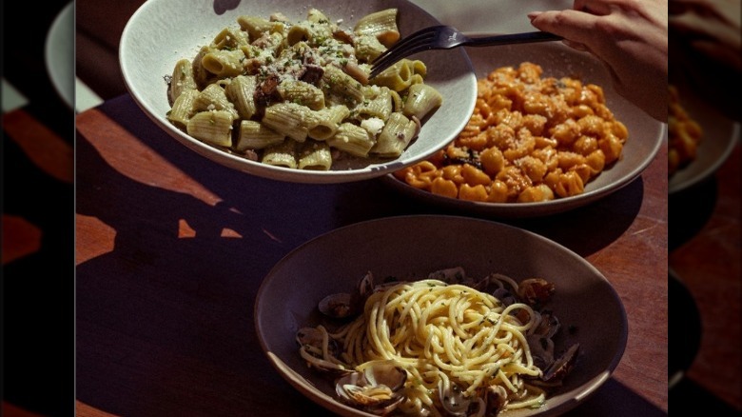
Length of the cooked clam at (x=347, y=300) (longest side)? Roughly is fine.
about 38 millimeters

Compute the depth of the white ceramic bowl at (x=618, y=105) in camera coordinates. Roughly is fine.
about 1044 millimeters

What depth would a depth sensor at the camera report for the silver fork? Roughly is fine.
about 850 millimeters

